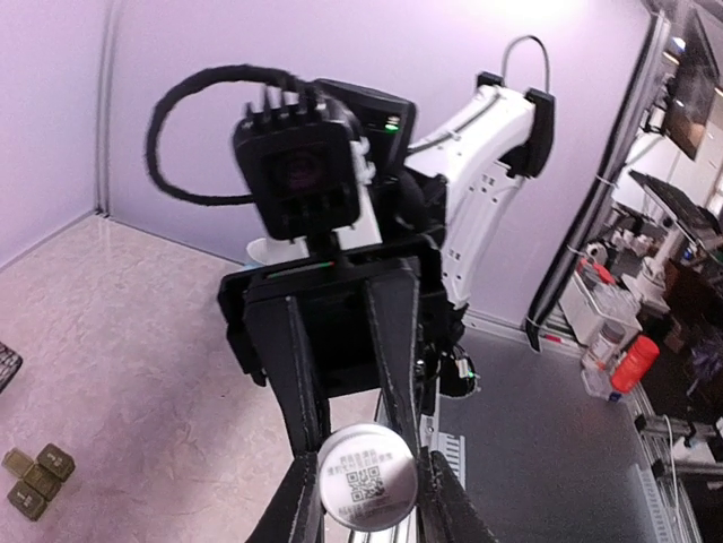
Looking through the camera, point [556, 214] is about 0.681 m away.
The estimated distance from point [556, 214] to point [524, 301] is 0.196 m.
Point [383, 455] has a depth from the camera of 0.087 m.
